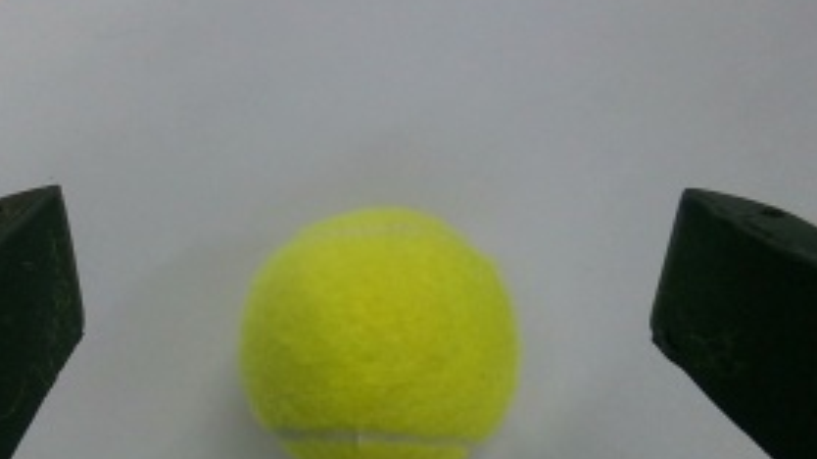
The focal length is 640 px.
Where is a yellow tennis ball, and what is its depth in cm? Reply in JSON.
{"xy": [377, 342], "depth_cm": 12.5}
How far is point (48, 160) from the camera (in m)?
0.207
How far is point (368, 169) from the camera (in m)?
0.210
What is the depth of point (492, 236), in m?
0.203
